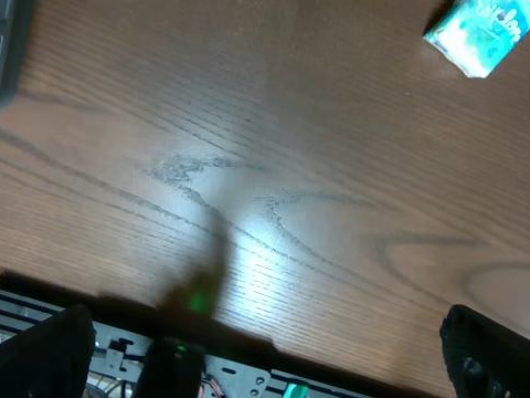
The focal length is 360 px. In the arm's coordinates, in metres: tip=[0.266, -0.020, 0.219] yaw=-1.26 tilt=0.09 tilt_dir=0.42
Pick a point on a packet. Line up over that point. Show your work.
Packet: at (484, 27)
Going straight down, the gripper lands at: (266, 142)
Offset right in the picture ≈ 0.149 m
Offset up in the picture ≈ 0.091 m
Picture right, in the arm's axes = (cos(yaw), sin(yaw)) = (cos(-1.26), sin(-1.26)) = (0.306, -0.952)
Picture up, in the arm's axes = (-sin(yaw), cos(yaw)) = (0.952, 0.306)
Move = offset right × picture right + offset up × picture up = 0.149 × (0.306, -0.952) + 0.091 × (0.952, 0.306) = (0.132, -0.114) m
Goal = tip + move = (0.266, -0.020) + (0.132, -0.114) = (0.398, -0.134) m
Length of the move = √(0.132² + (-0.114)²) = 0.174 m
Already lined up (within 0.02 m)? 0.174 ≥ 0.02, so no
